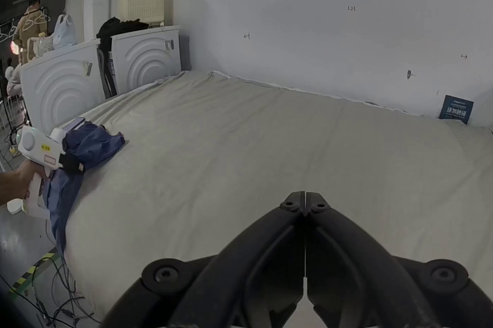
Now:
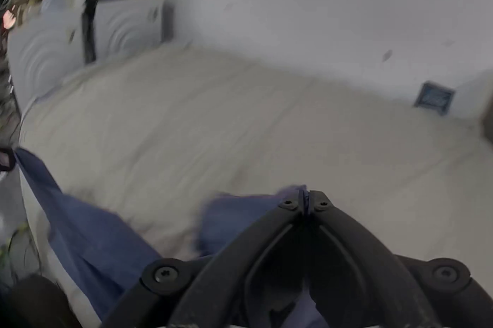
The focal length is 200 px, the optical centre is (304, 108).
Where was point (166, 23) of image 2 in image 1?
[184, 54]
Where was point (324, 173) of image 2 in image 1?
[378, 199]
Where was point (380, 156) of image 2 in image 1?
[421, 176]
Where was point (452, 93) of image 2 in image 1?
[470, 103]
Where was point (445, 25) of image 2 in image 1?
[460, 40]
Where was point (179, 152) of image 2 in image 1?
[238, 194]
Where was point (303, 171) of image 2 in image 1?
[360, 200]
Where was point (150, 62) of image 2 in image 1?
[176, 97]
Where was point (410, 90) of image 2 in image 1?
[433, 104]
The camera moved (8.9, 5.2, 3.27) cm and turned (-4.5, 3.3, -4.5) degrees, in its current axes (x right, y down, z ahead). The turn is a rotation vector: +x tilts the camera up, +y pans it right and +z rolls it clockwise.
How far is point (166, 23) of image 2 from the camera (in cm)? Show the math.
Same point in image 1: (184, 54)
Lens distortion: too large to triangulate
Depth: about 135.1 cm
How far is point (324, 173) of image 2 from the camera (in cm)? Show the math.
Same point in image 1: (378, 199)
Lens distortion: too large to triangulate
Depth: about 40.8 cm
